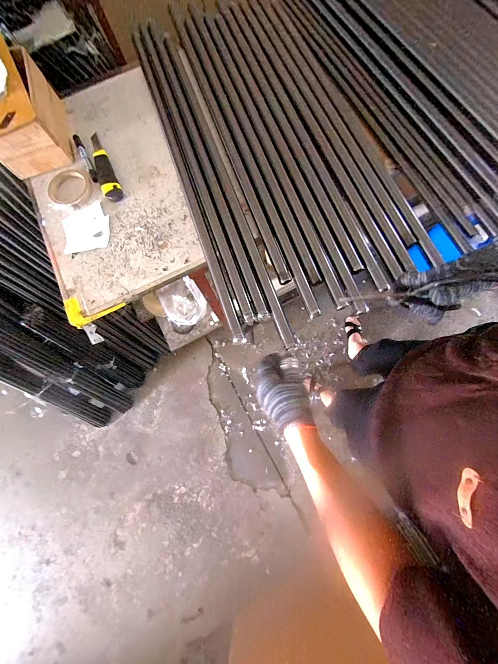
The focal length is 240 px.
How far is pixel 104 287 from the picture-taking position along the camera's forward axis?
0.490 m

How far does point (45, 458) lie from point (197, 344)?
923mm

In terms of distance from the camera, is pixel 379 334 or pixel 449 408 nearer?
pixel 449 408

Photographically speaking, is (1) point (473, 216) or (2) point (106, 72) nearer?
(1) point (473, 216)

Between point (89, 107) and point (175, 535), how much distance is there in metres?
1.564

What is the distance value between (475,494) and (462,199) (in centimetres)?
54.0

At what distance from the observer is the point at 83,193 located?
525 millimetres

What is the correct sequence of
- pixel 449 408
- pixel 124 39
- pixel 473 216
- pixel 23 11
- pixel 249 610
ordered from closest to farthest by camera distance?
pixel 449 408, pixel 473 216, pixel 23 11, pixel 124 39, pixel 249 610

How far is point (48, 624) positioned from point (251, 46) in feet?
7.169

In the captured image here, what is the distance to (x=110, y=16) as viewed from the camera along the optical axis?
80.0cm

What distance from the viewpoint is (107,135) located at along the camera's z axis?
575 millimetres

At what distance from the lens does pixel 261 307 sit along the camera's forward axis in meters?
0.445

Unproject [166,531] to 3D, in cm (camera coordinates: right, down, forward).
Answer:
(-37.6, 91.6, 111.8)

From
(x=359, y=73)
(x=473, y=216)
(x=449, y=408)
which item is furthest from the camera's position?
(x=359, y=73)

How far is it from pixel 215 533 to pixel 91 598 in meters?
0.589

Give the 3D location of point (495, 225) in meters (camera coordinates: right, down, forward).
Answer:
(0.456, -0.198, 0.451)

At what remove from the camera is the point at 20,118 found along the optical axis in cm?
46.2

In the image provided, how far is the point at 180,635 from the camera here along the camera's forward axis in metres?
1.024

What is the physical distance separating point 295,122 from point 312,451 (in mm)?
653

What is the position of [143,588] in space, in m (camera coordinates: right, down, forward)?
(-0.462, 1.119, 1.063)

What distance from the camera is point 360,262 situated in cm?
45.2

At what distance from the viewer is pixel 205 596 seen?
106.8 cm

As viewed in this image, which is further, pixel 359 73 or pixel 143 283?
pixel 359 73
